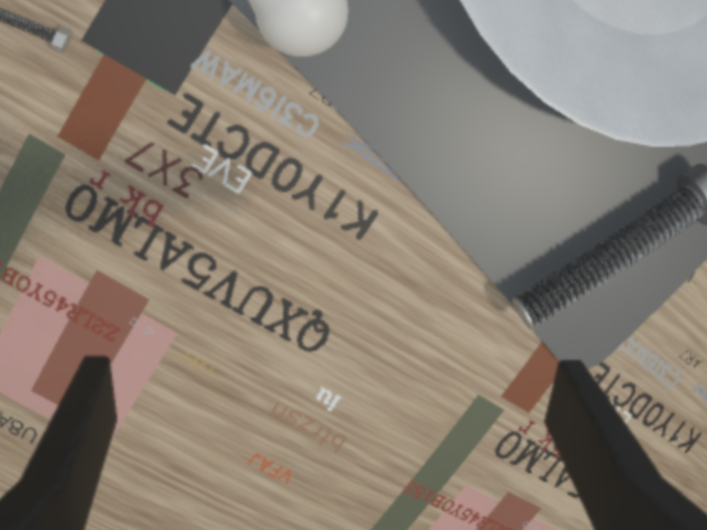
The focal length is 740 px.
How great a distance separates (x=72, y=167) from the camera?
198mm

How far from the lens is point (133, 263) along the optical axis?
20.9 cm

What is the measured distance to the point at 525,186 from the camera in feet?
0.73

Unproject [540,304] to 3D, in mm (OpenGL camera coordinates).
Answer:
(57, -12, -220)

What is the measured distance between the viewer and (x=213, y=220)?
210 mm

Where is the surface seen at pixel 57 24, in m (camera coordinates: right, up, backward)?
(-0.080, 0.067, -0.185)

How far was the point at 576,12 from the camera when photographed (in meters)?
0.20

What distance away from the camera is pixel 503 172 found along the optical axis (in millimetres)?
219

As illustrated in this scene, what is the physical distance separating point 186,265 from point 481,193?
0.09 metres

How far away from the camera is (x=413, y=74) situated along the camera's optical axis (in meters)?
0.20

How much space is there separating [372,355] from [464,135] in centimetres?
7.3

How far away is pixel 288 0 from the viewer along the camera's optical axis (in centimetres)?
17.1
